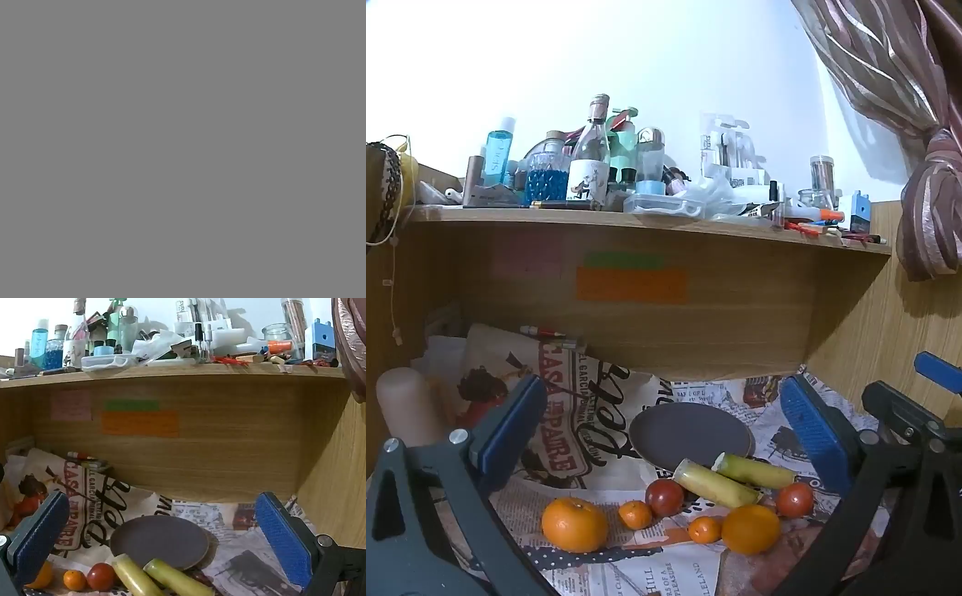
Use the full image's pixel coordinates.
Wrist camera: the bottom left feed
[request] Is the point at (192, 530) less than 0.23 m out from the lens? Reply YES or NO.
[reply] NO
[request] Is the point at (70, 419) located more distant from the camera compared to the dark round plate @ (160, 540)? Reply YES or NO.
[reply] YES
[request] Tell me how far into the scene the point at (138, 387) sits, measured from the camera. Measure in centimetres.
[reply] 51.5 cm
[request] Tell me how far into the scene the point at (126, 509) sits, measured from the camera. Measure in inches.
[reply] 20.0 in
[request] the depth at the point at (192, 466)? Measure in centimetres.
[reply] 54.2 cm
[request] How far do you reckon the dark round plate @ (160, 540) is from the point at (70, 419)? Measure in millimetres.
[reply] 402 mm
